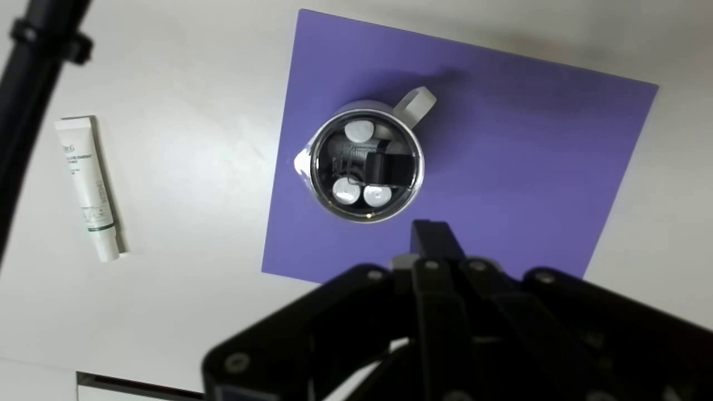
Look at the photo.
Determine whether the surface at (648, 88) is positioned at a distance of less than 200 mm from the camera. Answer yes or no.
No.
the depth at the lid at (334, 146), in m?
Approx. 0.310 m.
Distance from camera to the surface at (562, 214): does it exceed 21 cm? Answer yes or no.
Yes.
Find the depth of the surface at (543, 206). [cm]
Approx. 40.1 cm.
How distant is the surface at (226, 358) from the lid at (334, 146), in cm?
Approx. 23.7 cm.
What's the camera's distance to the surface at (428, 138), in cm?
Approx. 38.5 cm.
